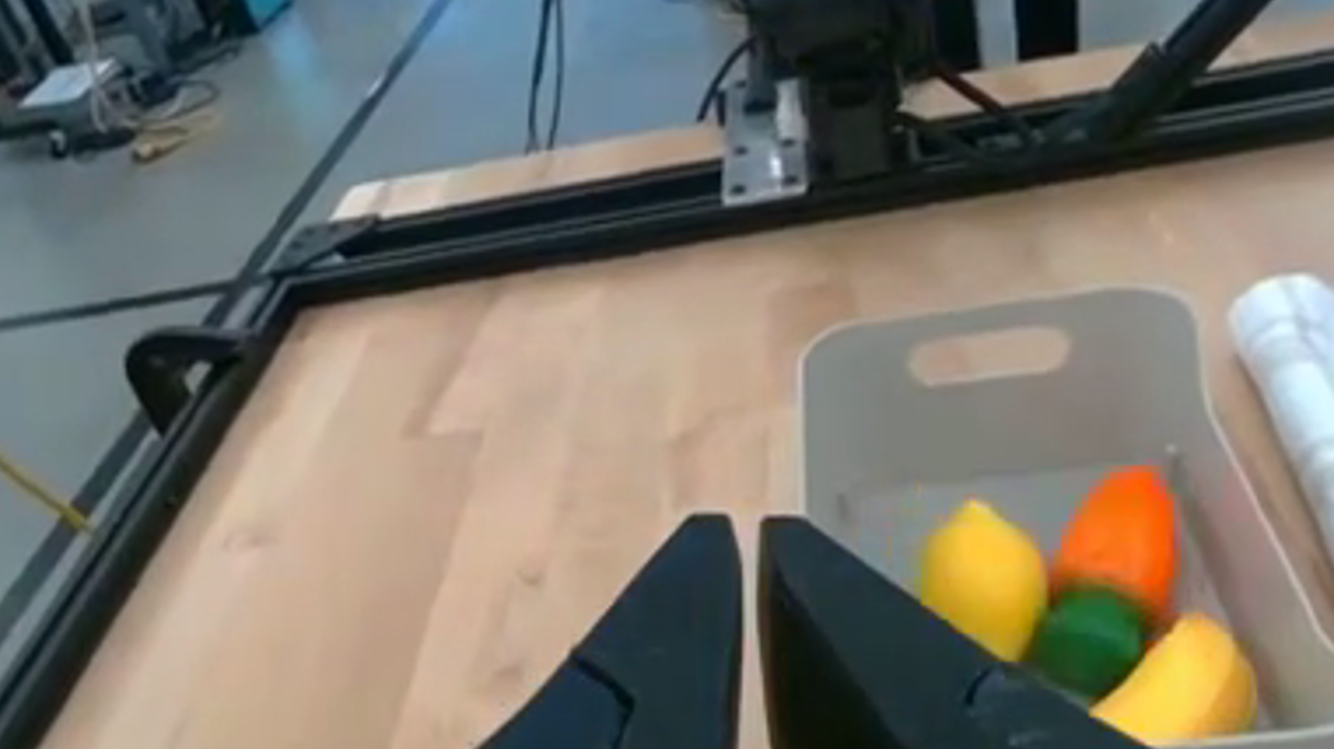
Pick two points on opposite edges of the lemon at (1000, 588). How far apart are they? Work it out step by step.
Real size ≈ 4.4 cm
Opposite edges: (931, 536), (1040, 618)
Size in the image = √((1040 − 931)² + (618 − 536)²) = 136 px
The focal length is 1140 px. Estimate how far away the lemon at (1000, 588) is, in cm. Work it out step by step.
Depth = focal length × real size ÷ size in the image = 1140 × 4.4 ÷ 136 = 36.9 cm
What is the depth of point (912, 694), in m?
0.070
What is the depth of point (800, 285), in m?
0.614
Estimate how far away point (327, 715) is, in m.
0.437
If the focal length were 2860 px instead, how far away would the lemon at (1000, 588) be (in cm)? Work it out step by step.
Depth = focal length × real size ÷ size in the image = 2860 × 4.4 ÷ 136 = 92.5 cm
